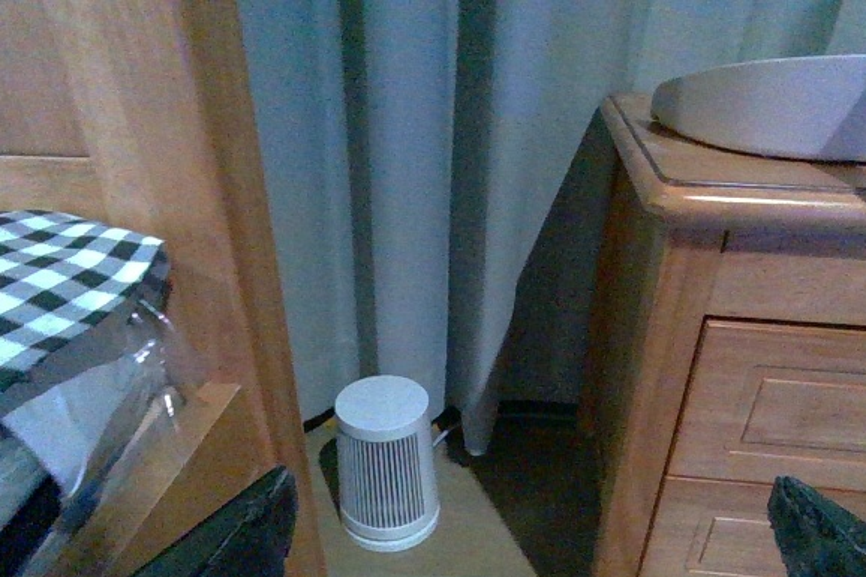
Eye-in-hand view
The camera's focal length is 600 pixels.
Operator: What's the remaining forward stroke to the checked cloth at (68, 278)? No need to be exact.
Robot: 0.17 metres
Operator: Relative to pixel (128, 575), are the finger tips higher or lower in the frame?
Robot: Higher
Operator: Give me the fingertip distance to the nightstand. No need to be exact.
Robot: 0.35 metres
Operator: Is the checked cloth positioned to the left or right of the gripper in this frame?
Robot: Left
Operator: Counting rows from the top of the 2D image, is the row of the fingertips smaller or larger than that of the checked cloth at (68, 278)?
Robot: Larger
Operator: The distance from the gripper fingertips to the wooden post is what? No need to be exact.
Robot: 0.29 metres
